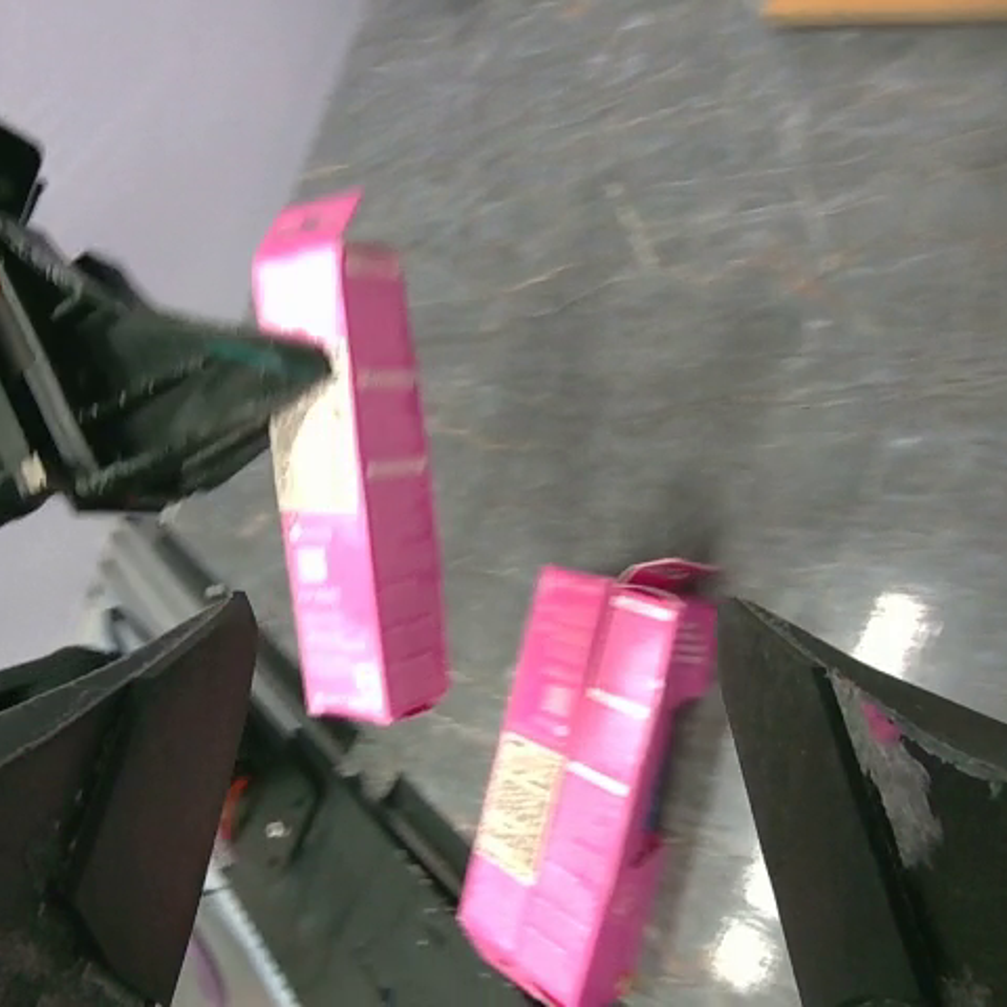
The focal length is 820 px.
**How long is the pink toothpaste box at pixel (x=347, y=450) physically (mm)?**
I'd put the pink toothpaste box at pixel (x=347, y=450) at 179 millimeters.

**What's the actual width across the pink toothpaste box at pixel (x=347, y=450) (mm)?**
Something like 52 millimeters.

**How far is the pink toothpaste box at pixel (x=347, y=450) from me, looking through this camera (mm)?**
Estimated at 266 millimeters.

